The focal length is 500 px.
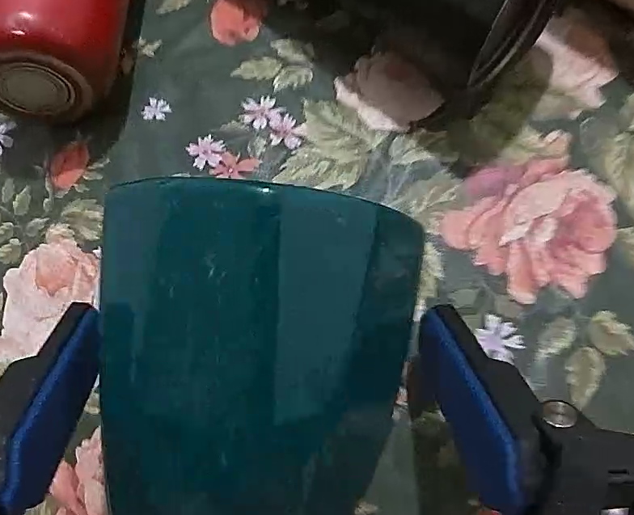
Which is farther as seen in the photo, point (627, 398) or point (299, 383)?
point (627, 398)

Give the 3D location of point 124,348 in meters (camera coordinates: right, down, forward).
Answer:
(-0.035, 0.018, 0.087)

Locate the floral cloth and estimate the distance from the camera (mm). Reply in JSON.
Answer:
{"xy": [554, 216], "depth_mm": 146}

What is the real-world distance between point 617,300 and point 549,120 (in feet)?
0.212

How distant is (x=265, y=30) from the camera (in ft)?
0.581

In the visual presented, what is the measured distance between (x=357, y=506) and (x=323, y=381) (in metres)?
0.064

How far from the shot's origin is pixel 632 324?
0.439 feet

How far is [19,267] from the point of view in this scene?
16.1cm

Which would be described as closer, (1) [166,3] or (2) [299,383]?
(2) [299,383]

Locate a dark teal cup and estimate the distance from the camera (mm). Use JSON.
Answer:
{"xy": [248, 378], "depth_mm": 81}

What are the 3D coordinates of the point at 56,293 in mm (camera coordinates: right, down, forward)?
(-89, 15, 157)

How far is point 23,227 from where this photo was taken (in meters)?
0.166

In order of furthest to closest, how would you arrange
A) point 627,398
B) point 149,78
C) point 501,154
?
point 149,78 > point 501,154 > point 627,398

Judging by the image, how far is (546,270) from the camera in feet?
0.467

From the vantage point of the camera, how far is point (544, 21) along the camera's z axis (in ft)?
0.494

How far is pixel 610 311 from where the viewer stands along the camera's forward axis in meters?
0.136

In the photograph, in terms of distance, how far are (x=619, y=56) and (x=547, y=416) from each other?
0.497ft

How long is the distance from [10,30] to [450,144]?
0.149m

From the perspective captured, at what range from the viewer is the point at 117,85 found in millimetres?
178
